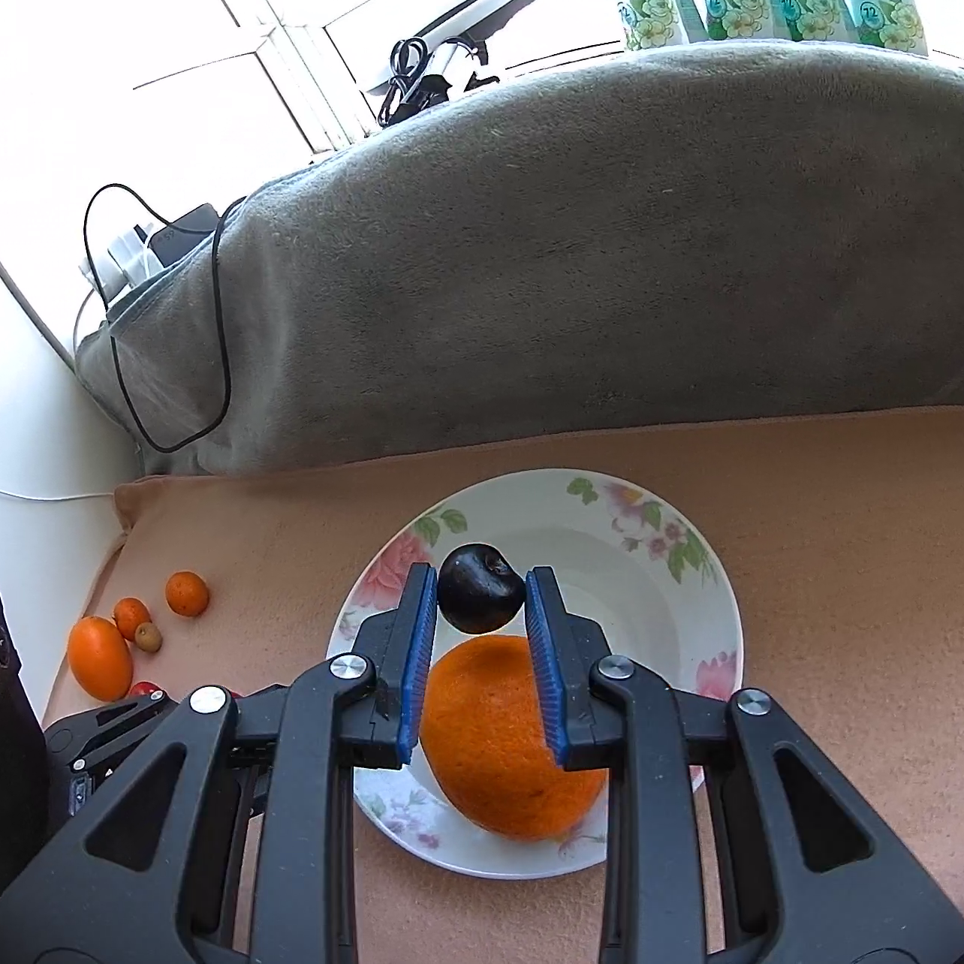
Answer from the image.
Question: Which side of centre, right or left, is the only one the part of the white floral plate at pixel (632, 565) is absent from?
Answer: left

Question: Suppose the photo fades out column by column, beginning on the left. Is the white floral plate at pixel (632, 565) gone before the middle of the picture?
Answer: no

Question: Reading the photo as a north-up map, which of the large orange at pixel (495, 769) or the dark glossy round fruit at pixel (482, 592) would you reach first when walking in from its northern edge?
Answer: the dark glossy round fruit

